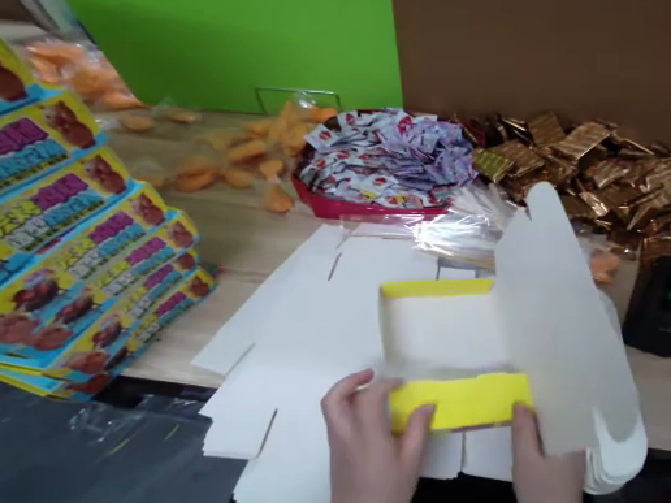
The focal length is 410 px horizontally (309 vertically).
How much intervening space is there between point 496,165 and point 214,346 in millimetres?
470

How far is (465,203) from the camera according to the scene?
1.752 ft

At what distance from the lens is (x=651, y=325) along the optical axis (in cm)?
39.2

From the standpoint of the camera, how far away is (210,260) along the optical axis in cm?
61.3

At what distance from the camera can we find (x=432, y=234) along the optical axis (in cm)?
53.8

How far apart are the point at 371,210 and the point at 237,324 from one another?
0.259 metres

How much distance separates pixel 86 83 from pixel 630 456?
1.141 metres

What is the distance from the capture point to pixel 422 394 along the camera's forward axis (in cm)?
36.6

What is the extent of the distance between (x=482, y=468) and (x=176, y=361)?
13.79 inches

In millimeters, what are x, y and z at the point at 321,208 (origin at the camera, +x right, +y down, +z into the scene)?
(-16, -86, 641)

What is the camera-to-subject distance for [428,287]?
18.78 inches

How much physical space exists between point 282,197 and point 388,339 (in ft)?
1.122

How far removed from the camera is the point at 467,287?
0.476 meters

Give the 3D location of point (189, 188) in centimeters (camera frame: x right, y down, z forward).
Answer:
(-21.1, -12.9, 71.3)

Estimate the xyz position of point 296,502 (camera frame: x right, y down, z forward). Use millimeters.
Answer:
(-30, 286, 374)

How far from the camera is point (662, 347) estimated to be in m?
0.397

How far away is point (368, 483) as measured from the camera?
0.996 feet
